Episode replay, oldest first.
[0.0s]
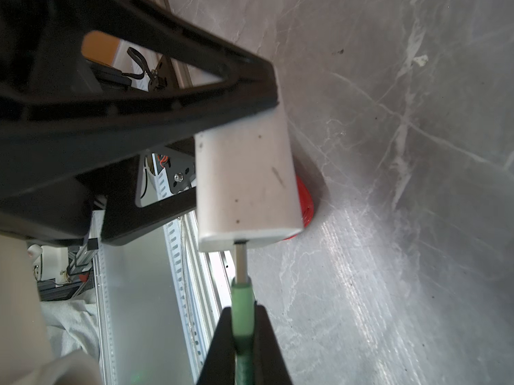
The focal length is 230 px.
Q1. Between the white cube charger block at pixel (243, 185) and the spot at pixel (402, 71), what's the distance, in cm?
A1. 14.4

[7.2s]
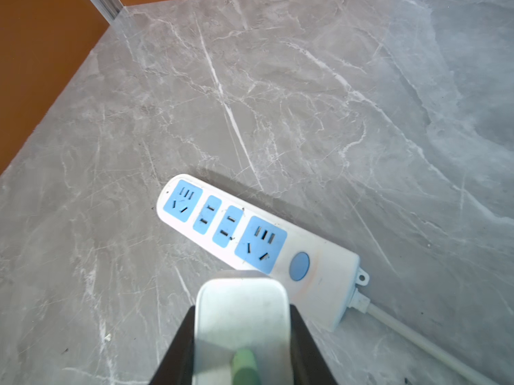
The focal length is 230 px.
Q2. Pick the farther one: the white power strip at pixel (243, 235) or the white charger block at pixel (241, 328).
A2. white power strip

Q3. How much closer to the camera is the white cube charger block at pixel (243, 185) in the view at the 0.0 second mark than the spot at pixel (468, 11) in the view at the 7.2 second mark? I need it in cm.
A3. 17.8

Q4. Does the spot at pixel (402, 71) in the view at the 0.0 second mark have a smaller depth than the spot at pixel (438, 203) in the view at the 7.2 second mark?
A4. yes

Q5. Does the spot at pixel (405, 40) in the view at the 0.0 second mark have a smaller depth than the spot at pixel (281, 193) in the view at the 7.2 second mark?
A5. yes

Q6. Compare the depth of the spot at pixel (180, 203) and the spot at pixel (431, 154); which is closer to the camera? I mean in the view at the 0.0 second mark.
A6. spot at pixel (180, 203)

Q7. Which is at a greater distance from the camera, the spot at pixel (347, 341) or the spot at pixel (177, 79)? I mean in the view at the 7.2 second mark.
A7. spot at pixel (177, 79)

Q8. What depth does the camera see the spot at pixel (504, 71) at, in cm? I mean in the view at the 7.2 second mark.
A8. 21.2

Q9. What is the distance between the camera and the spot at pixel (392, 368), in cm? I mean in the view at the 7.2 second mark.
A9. 15.9

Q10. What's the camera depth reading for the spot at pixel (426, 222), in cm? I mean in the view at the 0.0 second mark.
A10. 14.2

